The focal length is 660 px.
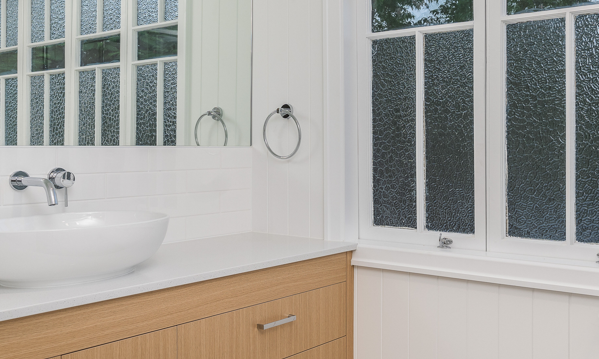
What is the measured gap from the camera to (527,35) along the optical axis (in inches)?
80.0

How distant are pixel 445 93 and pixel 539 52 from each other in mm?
348

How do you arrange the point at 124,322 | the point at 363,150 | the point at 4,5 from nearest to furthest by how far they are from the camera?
the point at 124,322 → the point at 4,5 → the point at 363,150

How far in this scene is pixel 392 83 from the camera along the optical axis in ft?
7.77

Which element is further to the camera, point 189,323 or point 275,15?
point 275,15

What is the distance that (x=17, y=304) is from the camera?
1.48 m

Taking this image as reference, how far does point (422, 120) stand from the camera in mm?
2288

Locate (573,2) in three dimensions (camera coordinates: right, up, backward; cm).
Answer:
(83, 53, -194)

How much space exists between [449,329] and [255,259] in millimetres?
673

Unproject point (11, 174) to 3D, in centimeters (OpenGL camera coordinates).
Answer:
(-83, 2, -199)

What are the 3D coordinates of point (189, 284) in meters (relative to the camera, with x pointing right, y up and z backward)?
(-0.29, -0.28, -1.81)

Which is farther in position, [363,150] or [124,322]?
[363,150]

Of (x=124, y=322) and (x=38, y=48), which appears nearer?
(x=124, y=322)

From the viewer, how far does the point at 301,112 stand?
99.7 inches

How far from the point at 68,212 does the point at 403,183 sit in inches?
43.6

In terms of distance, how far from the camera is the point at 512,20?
204 centimetres

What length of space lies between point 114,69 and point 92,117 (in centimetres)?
18

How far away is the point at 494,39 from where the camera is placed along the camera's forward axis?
2.09m

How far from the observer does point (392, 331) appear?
2.29 meters

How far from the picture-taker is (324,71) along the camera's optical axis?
2.44 metres

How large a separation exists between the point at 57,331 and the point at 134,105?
0.98 m

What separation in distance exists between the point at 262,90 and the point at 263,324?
102 cm

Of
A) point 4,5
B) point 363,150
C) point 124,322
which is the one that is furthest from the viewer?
point 363,150
